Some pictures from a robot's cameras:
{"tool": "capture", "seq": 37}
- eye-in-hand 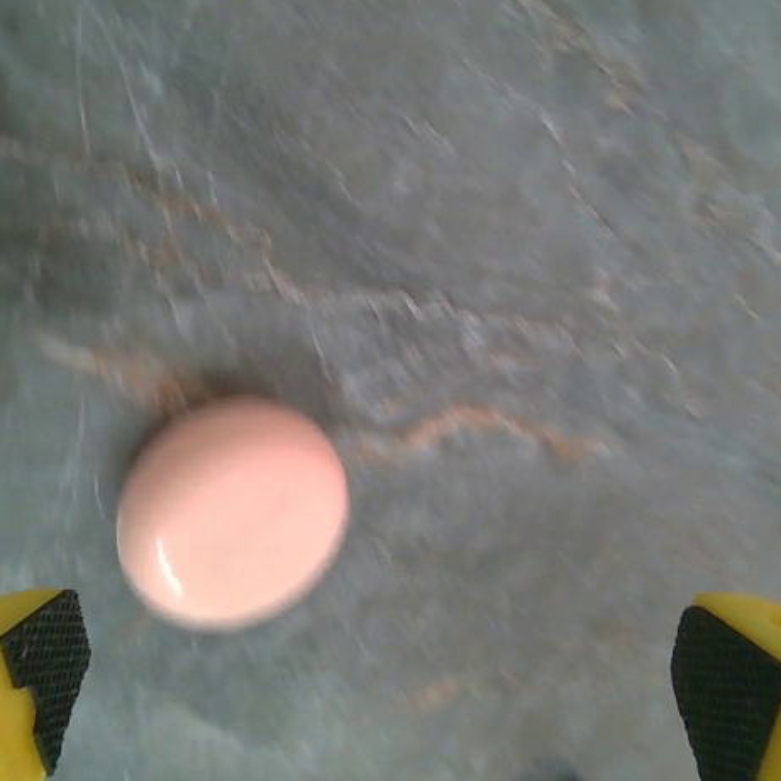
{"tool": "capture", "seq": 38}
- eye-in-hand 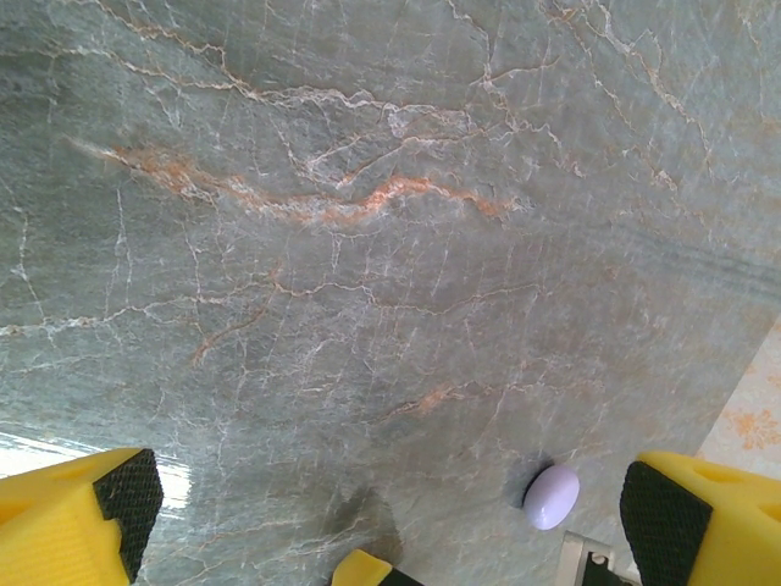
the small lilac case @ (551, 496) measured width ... 1.9 inches
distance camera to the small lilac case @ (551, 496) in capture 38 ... 13.3 inches
